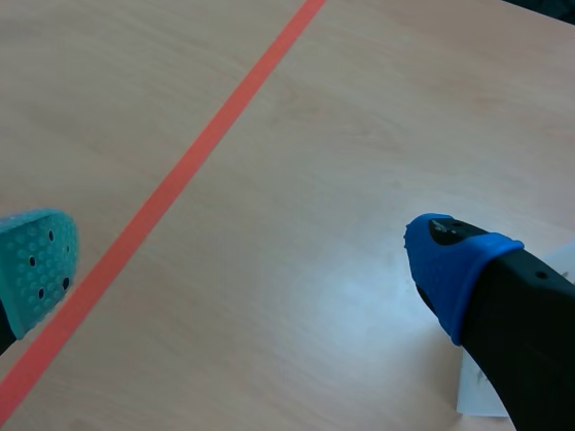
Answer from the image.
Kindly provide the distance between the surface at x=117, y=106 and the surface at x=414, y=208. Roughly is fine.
0.30 m
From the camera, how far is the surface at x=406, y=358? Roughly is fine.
0.31 m
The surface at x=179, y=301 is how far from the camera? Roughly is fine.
0.31 m
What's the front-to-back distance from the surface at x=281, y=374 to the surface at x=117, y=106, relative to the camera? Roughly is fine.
0.10 m
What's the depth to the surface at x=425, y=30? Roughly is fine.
0.49 m
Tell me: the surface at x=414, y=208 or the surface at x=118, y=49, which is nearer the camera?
The surface at x=414, y=208
